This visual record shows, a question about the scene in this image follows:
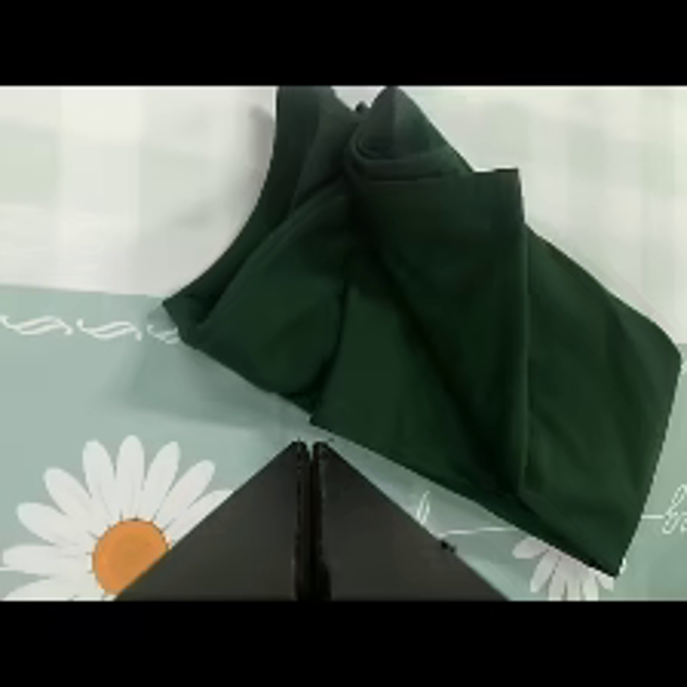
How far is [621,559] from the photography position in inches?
19.21

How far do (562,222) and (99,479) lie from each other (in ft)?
1.159

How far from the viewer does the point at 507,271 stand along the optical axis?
1.314 feet

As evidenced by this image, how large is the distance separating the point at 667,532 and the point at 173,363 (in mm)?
396

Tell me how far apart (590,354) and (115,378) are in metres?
0.299

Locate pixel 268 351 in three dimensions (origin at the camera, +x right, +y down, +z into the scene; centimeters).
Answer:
(-2.7, -0.2, 37.9)

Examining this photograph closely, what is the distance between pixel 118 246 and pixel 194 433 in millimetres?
102

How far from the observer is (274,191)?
0.404 metres

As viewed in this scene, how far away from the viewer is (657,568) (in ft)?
1.777

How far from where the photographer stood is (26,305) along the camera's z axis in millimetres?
344

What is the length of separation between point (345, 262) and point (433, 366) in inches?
3.14

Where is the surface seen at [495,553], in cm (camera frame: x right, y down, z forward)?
(11.2, 12.6, 46.9)

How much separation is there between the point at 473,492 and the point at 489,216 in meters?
0.168

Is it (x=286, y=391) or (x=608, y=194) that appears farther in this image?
(x=608, y=194)

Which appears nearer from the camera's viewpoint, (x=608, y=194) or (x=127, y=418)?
(x=127, y=418)

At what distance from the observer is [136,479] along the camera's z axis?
1.193ft

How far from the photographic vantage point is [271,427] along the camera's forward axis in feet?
1.313

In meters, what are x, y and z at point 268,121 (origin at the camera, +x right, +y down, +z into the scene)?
(-0.029, -0.130, 0.409)

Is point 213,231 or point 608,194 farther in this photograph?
point 608,194

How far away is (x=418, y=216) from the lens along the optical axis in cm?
39.0

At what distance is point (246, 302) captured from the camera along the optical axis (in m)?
0.372
